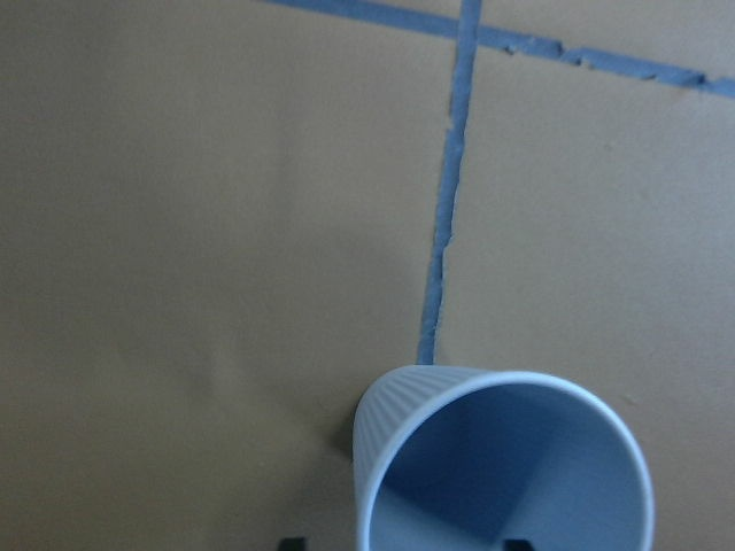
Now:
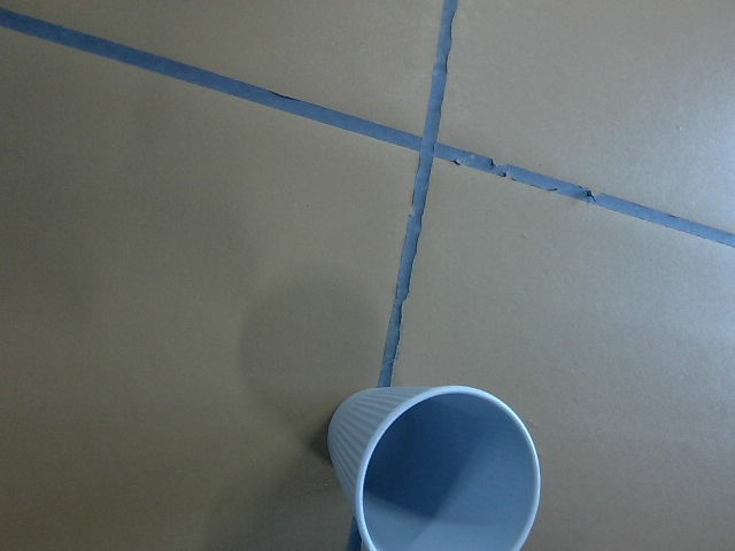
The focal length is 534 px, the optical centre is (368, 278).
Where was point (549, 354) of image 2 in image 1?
[652, 305]
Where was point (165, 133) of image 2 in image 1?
[108, 48]
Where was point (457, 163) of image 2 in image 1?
[511, 52]
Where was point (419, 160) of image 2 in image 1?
[456, 51]
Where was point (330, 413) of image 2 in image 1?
[355, 400]
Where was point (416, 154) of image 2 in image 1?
[451, 44]
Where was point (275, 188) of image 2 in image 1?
[259, 109]
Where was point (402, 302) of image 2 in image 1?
[443, 249]
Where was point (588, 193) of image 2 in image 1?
[701, 79]
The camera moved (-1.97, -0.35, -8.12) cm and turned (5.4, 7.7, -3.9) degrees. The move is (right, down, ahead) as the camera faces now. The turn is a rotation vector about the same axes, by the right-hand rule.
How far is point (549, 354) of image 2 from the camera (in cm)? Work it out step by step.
Match in image 1: (652, 305)
Lens distortion: small
Corrected for the turn = (652, 305) rotated by (-5.4, -7.7, 3.9) degrees = (564, 369)
Parallax in x = 564 - 549 = 15 px
Pixels from centre = 564 - 368 = 196 px
Depth = (focal length · move right - pixels from centre · move ahead) / parallax = (534 · (-1.97) - 196 · (-8.12)) / 15 = (-1051.98 - (-1591.52)) / 15 = 539.54 / 15 = 36.0 cm
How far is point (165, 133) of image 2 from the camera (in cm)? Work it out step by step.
Match in image 1: (108, 48)
Lens distortion: small
Corrected for the turn = (108, 48) rotated by (-5.4, -7.7, 3.9) degrees = (41, 71)
Parallax in x = 41 - 165 = -124 px
Pixels from centre = 41 - 368 = -327 px
Depth = (focal length · move right - pixels from centre · move ahead) / parallax = (534 · (-1.97) - (-327) · (-8.12)) / (-124) = (-1051.98 - 2655.24) / (-124) = -3707.22 / (-124) = 29.9 cm
